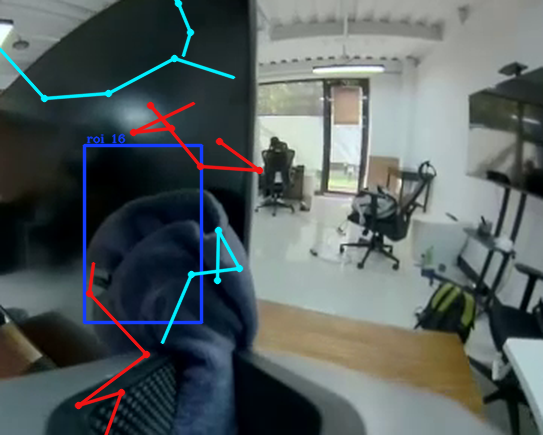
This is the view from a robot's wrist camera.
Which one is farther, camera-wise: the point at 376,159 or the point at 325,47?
the point at 376,159

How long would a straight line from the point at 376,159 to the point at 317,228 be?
225 centimetres

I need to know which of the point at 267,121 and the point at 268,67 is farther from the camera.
the point at 267,121

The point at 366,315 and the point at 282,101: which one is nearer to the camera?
the point at 366,315

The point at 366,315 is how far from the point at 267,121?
444 centimetres

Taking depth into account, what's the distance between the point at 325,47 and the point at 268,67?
126 centimetres

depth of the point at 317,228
306 centimetres

